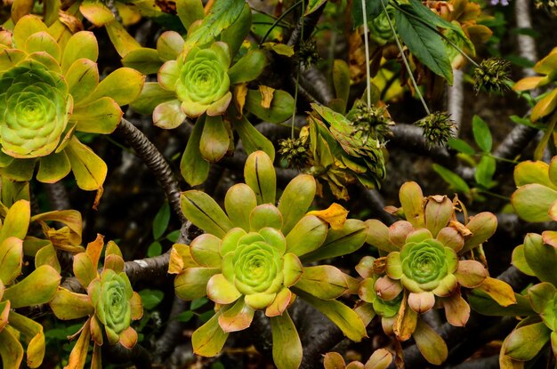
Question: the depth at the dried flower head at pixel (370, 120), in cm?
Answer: Around 83.3 cm.

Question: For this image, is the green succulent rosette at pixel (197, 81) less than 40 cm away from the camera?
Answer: No.

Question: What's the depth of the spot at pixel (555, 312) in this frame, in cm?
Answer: Around 86.9 cm.

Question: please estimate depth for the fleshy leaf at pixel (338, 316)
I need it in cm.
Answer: Around 88.1 cm.

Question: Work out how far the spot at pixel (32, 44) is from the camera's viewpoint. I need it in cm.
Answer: Around 88.7 cm.

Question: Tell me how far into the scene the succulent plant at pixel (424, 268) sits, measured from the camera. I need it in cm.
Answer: Around 87.1 cm.

